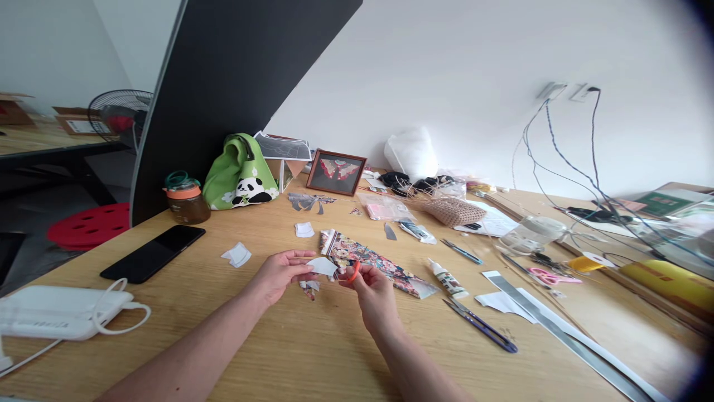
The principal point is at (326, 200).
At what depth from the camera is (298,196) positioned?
2.280 feet

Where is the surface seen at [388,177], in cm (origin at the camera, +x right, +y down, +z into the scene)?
(35.0, -17.2, 98.3)

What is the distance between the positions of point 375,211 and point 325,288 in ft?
1.282

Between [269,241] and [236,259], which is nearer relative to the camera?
[236,259]

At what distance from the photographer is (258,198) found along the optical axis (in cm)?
55.6

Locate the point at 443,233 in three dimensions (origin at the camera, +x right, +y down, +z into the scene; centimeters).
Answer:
(41.3, 15.5, 61.3)

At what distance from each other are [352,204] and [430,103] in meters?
1.239

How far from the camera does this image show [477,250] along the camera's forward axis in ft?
1.821

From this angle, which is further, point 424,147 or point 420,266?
point 424,147

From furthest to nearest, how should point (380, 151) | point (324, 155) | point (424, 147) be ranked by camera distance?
point (380, 151) → point (424, 147) → point (324, 155)

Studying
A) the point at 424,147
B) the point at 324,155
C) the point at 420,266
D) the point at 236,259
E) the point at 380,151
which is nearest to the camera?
the point at 236,259

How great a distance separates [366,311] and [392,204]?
21.99 inches

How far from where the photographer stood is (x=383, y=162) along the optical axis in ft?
4.041

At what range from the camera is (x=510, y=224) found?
0.754m

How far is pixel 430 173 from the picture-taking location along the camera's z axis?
108.6 centimetres

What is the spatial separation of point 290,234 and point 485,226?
737 millimetres

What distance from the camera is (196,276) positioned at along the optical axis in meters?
0.345

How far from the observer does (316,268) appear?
32.5 cm

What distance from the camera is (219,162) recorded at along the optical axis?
0.538m

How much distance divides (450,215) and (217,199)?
30.61 inches

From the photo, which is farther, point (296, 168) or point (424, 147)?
point (424, 147)

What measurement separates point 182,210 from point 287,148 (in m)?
0.415

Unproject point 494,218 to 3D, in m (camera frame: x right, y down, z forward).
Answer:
(0.744, 0.104, 0.770)
